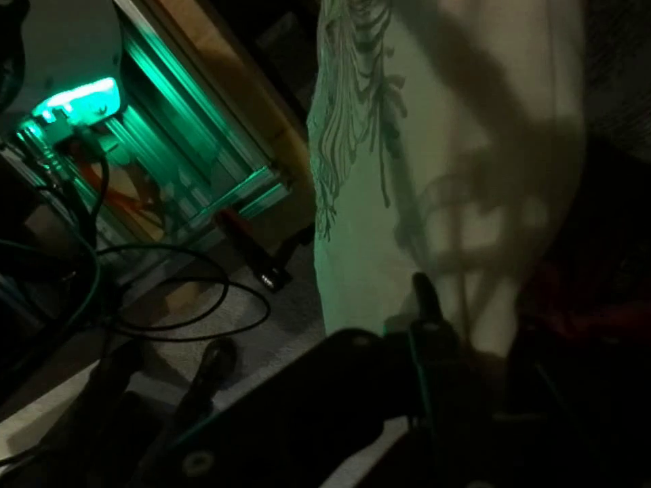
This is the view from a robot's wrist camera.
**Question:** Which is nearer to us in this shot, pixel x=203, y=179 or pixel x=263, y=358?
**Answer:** pixel x=203, y=179

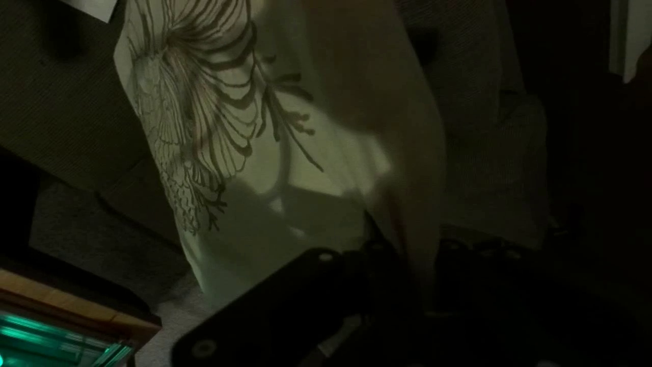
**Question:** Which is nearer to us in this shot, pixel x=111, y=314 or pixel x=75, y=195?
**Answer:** pixel x=111, y=314

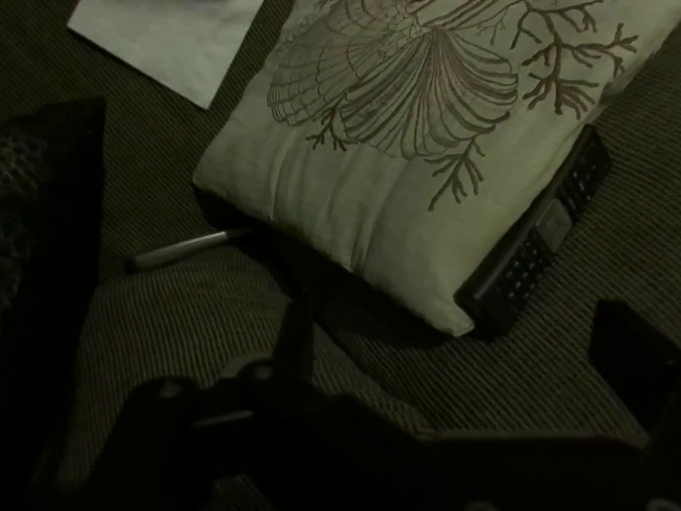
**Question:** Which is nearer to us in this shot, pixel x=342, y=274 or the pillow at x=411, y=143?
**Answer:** the pillow at x=411, y=143

